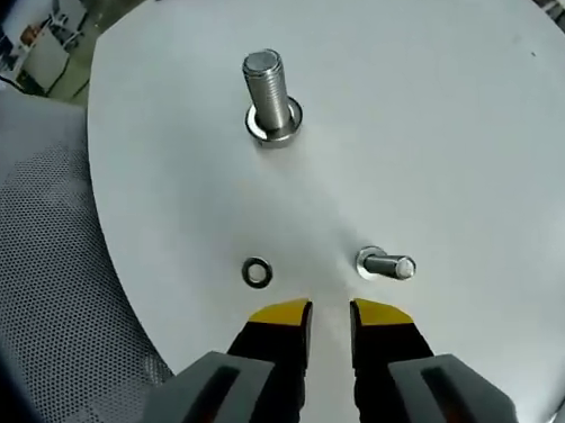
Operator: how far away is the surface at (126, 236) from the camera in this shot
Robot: 16.1 centimeters
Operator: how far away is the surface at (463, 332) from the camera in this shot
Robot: 11.8 centimeters
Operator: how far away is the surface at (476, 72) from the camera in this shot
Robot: 15.2 centimeters
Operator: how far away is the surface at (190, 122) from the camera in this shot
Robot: 17.1 centimeters
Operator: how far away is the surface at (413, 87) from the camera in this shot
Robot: 15.5 centimeters
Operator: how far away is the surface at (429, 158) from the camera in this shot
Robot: 14.4 centimeters
